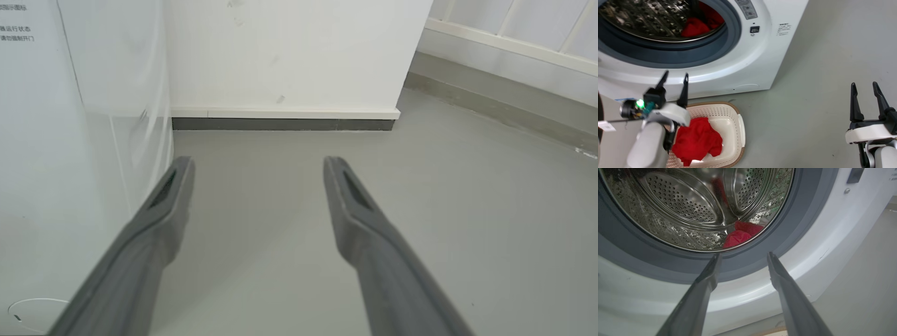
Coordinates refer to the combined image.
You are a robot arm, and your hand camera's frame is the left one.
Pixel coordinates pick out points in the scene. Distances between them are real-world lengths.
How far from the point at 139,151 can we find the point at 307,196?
0.45 meters

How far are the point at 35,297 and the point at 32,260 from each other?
0.09m

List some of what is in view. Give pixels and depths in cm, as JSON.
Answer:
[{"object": "white wall", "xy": [295, 11], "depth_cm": 80.6}, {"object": "pale railing", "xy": [560, 57], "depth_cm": 129.3}]

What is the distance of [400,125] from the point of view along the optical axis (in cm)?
113.5

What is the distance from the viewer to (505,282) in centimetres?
70.4

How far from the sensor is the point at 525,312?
65.9 centimetres

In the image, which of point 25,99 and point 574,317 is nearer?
point 25,99

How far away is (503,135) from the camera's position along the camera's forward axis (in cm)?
116.6

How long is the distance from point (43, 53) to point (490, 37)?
1548 mm

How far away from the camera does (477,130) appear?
1.18m

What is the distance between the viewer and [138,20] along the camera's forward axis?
1.407 feet

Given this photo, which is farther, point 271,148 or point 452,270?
point 271,148

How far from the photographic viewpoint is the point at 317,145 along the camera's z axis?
0.99 m

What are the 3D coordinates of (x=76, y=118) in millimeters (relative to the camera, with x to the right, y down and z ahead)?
(-180, -40, 241)

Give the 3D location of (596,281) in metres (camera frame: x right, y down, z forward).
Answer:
(0.604, 0.230, 0.739)

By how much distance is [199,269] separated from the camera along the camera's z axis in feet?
2.03

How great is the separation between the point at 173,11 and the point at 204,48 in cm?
11.5

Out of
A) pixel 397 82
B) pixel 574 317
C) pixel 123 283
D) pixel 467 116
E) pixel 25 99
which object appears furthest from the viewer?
pixel 467 116
